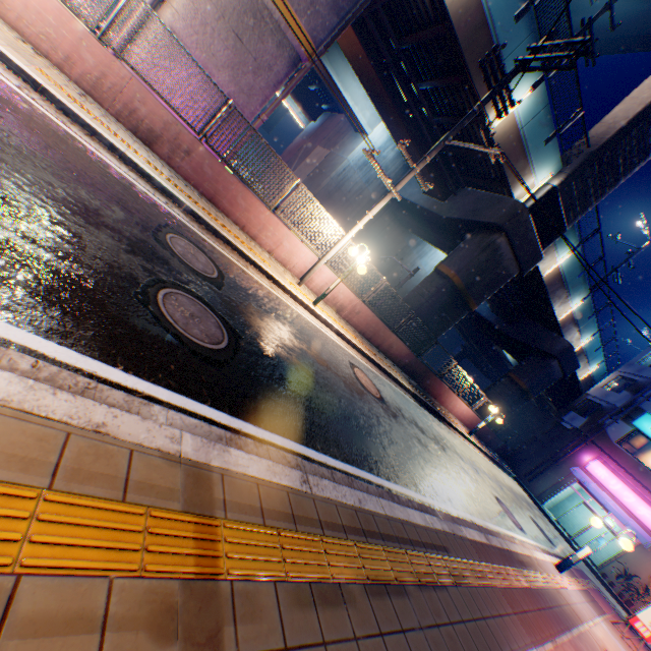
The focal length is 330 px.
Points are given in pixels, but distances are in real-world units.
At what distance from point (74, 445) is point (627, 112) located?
22076 mm

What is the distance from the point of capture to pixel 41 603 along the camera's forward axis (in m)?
1.23

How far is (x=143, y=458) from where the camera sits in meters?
1.98

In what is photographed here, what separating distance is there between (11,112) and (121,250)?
103 inches

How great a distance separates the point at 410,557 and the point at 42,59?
34.9 feet

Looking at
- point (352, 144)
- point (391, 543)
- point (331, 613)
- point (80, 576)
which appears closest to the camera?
point (80, 576)

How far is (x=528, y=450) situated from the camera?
27234 millimetres

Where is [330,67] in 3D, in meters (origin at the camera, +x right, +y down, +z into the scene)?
(0.25, -13.93, 17.58)

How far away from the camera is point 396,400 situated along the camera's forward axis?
1075cm

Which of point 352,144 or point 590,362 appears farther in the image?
point 590,362

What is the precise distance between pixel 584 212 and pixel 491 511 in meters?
15.3

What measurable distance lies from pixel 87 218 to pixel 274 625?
14.6 feet

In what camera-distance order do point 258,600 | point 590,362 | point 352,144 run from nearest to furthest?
point 258,600 → point 352,144 → point 590,362

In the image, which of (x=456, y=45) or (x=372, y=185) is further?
(x=372, y=185)

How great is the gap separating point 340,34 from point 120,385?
12.1m

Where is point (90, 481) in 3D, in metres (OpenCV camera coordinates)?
(-1.20, 0.79, 1.66)

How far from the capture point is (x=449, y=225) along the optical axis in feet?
58.8

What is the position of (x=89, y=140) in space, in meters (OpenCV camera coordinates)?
(-4.25, -3.31, 5.84)

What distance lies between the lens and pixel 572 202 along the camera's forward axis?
15750mm

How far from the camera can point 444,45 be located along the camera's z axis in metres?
12.0

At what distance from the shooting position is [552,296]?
20609mm

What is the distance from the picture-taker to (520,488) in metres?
22.5
